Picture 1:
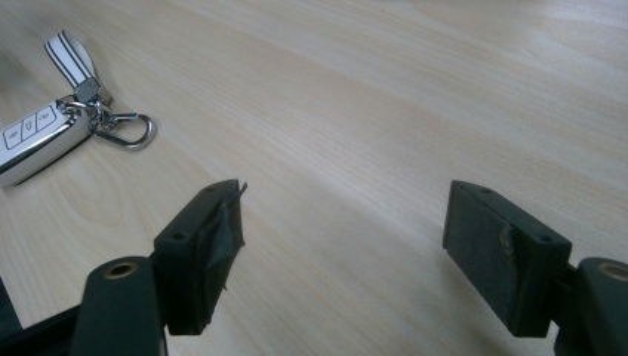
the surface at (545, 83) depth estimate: 5 inches.
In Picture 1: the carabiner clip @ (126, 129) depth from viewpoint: 8 inches.
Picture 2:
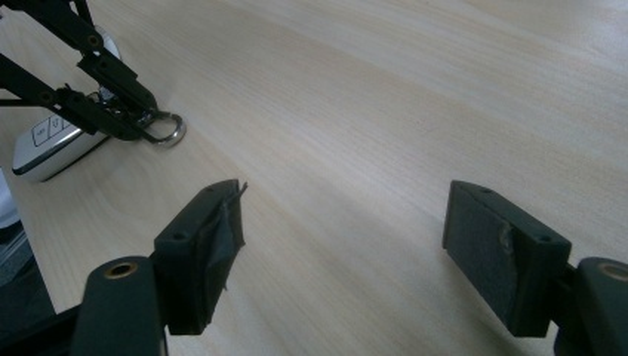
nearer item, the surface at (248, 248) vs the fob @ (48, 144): The surface at (248, 248).
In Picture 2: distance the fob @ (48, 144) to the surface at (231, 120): 5 inches.
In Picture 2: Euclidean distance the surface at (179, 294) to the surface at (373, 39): 6 inches.
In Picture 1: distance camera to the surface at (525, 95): 5 inches.
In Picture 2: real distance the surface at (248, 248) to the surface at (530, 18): 6 inches.
